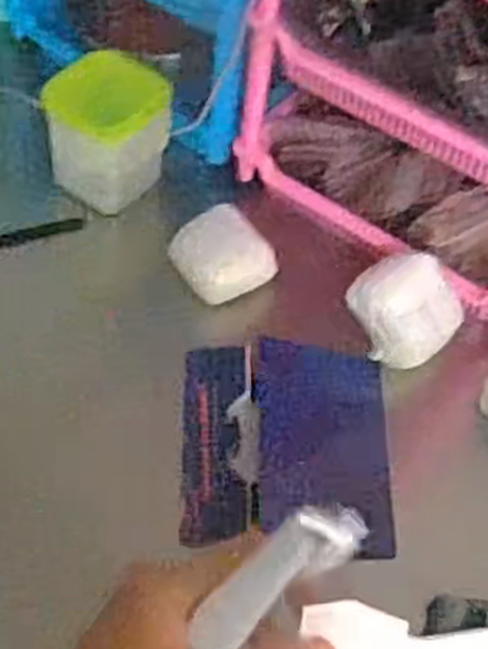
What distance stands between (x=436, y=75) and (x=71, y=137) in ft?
1.009

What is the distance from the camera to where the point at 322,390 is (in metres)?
0.746

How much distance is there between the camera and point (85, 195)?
83.4 centimetres

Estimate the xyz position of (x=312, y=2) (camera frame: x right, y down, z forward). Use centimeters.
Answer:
(5.2, -26.0, 78.1)

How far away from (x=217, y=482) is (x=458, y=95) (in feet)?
1.139

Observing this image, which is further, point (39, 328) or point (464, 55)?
point (39, 328)

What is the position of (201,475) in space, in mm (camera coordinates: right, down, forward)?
(-34, 117, 705)

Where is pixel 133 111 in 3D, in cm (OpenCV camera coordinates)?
(-9.9, -18.6, 81.8)

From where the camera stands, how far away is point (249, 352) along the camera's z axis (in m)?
0.764

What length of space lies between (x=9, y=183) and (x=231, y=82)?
217 millimetres

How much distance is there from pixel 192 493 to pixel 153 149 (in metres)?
0.325

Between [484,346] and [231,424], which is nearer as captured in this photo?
[231,424]

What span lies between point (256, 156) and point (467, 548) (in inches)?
15.12

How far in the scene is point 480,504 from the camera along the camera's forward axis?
0.703 metres

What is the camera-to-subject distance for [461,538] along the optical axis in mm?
696

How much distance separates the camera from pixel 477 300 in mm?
780

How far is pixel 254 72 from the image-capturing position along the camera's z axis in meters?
0.790

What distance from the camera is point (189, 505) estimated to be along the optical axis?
69.1cm

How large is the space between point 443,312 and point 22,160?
0.390m

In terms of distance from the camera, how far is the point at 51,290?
84.4cm
